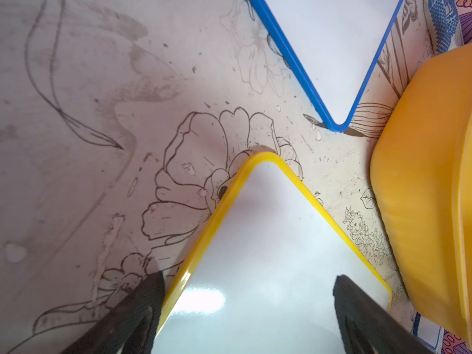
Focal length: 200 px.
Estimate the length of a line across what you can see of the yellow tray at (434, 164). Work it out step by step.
Real size: about 30.0 cm
Edges: (427, 317), (440, 55)
Size in pixels = sqrt((440 - 427)^2 + (317 - 55)^2) = 262 px
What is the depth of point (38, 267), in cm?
7.0
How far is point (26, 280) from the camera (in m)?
0.068
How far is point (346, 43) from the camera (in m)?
0.162
